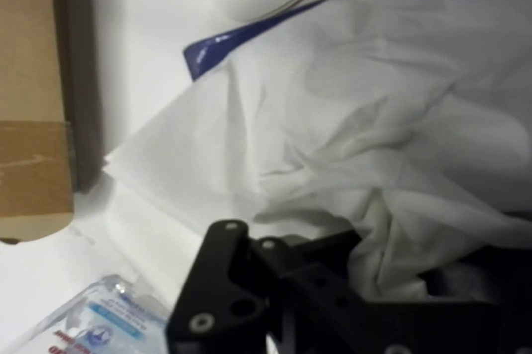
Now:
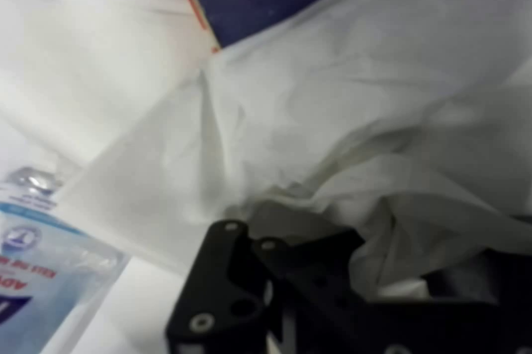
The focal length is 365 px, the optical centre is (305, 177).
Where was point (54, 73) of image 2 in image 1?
[152, 225]
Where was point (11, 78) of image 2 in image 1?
[125, 222]
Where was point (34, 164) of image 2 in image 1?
[121, 273]
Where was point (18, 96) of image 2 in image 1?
[126, 232]
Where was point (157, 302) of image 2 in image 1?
out of view
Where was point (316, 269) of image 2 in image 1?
on the gripper
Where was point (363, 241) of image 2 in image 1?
moved
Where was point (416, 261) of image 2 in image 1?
moved
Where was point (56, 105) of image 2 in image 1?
[147, 243]
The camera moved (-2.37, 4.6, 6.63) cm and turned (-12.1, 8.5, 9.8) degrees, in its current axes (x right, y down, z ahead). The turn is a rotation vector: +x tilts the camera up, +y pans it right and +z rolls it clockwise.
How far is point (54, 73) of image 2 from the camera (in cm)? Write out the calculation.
Match in image 1: (152, 225)
Lens distortion: small
With the camera's turn undone = (152, 225) rotated by (12.1, -8.5, -9.8) degrees = (91, 180)
Disparity in y = 180 − 73 = 107 px
Pixels from centre = 180 − 177 = 3 px
Depth = (focal length × move down − pixels from centre × move ahead) ÷ disparity = (365 × 4.6 − 3 × 6.63) ÷ 107 = (1679 − 19.89) ÷ 107 = 1659.11 ÷ 107 = 15.5 cm
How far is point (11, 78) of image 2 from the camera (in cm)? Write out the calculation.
Match in image 1: (125, 222)
Lens distortion: small
With the camera's turn undone = (125, 222) rotated by (12.1, -8.5, -9.8) degrees = (60, 183)
Disparity in y = 183 − 78 = 105 px
Pixels from centre = 183 − 177 = 6 px
Depth = (focal length × move down − pixels from centre × move ahead) ÷ disparity = (365 × 4.6 − 6 × 6.63) ÷ 105 = (1679 − 39.78) ÷ 105 = 1639.22 ÷ 105 = 15.6 cm
